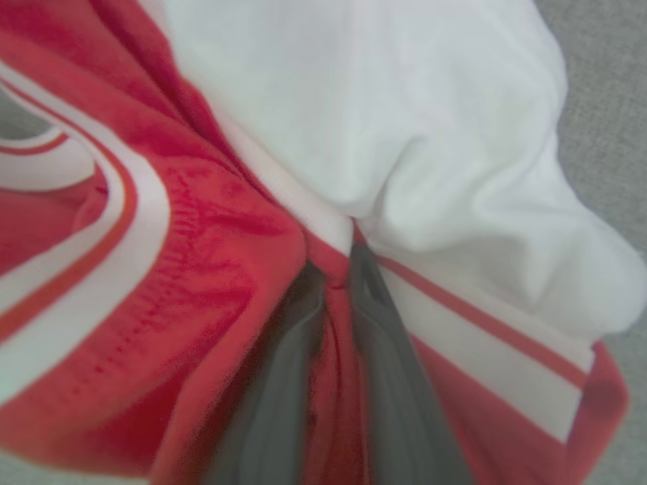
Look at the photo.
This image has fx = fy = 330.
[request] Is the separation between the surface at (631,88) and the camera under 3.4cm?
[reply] Nope.
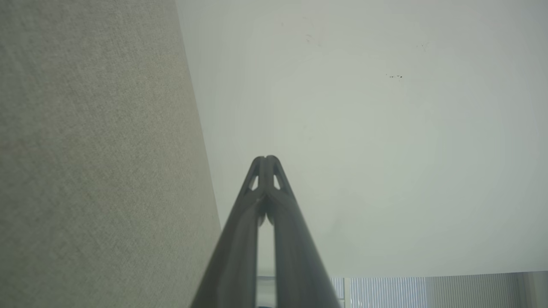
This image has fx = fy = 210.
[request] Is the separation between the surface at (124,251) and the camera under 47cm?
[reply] Yep.
